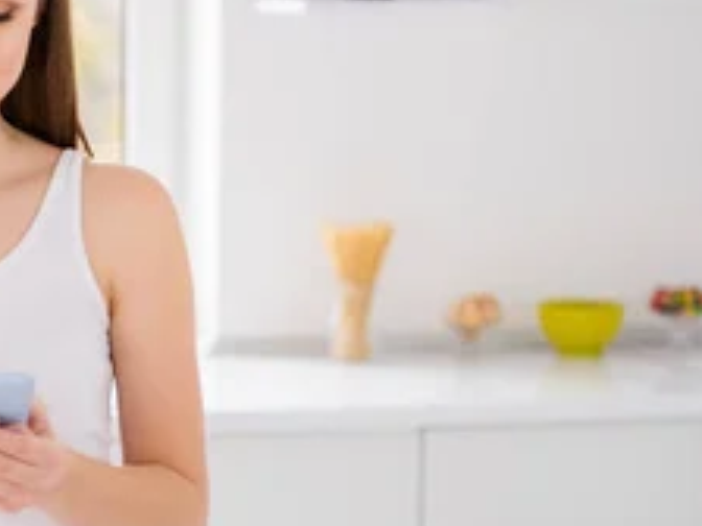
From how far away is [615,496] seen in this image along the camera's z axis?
145 inches

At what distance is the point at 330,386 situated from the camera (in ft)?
12.2

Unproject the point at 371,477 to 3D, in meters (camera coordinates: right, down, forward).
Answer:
(0.03, 0.29, 3.54)

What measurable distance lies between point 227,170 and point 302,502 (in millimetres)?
728

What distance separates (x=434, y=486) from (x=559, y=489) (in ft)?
0.61

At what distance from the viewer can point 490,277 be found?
4246 millimetres

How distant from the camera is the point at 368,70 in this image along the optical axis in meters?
4.13

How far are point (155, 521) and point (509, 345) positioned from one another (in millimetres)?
2140

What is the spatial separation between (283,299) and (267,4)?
18.8 inches

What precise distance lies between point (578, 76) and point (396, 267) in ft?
1.39

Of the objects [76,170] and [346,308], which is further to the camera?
[346,308]

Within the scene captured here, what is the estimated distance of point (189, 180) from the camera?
4.18 m

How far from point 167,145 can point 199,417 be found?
79.9 inches

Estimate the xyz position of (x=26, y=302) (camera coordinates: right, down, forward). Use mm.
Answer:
(-267, 32, 2154)

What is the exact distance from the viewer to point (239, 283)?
161 inches

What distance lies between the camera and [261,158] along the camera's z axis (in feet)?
13.4

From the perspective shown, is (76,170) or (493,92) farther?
(493,92)

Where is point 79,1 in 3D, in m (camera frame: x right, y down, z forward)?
(-0.43, -0.41, 4.14)

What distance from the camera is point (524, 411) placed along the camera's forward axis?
3.62 m

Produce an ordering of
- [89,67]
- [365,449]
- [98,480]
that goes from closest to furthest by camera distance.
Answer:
[98,480] → [365,449] → [89,67]

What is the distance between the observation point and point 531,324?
426 centimetres

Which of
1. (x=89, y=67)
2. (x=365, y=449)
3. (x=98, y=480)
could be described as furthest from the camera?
(x=89, y=67)
